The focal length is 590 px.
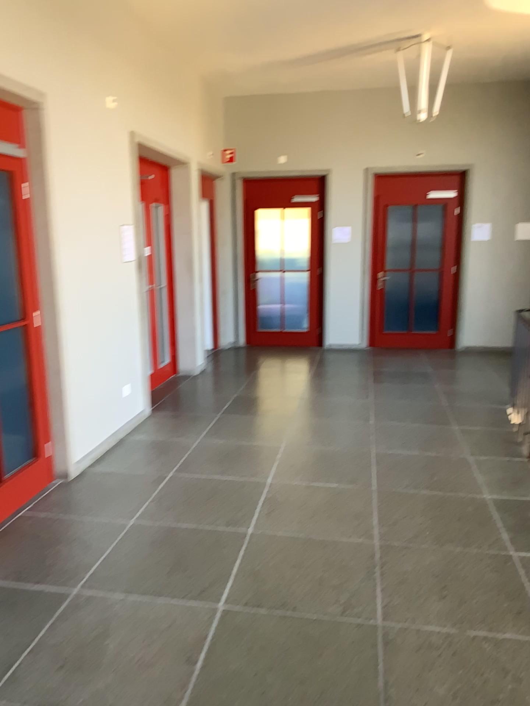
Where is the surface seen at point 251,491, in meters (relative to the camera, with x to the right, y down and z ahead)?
(-0.08, 0.92, 3.71)

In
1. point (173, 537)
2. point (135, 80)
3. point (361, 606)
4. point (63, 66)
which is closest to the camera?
point (361, 606)

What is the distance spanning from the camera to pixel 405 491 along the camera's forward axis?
369 centimetres

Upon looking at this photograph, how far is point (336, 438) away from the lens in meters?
4.62

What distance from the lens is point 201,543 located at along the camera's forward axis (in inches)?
122

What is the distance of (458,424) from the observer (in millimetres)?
4859

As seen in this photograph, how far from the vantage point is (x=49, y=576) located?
2789 mm

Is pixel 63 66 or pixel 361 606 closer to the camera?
pixel 361 606

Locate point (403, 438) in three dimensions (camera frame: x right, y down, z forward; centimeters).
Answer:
(109, 73, 460)

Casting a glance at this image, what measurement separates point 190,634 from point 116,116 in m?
3.79

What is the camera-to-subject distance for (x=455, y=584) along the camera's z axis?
8.96 feet

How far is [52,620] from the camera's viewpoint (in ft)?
8.13

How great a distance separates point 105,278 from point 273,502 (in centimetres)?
214

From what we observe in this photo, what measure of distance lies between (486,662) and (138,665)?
1328 mm

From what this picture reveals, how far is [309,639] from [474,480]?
1.94 metres

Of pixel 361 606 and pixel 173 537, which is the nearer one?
pixel 361 606

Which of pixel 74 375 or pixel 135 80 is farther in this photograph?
pixel 135 80

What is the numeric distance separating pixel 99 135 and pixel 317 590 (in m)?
3.44

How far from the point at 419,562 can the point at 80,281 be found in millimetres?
2809

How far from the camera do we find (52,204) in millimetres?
3639

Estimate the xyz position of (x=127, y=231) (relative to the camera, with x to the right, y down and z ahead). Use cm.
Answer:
(-115, -95, 492)

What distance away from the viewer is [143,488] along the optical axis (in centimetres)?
375

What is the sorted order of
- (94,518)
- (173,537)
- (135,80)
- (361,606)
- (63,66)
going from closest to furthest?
(361,606) → (173,537) → (94,518) → (63,66) → (135,80)
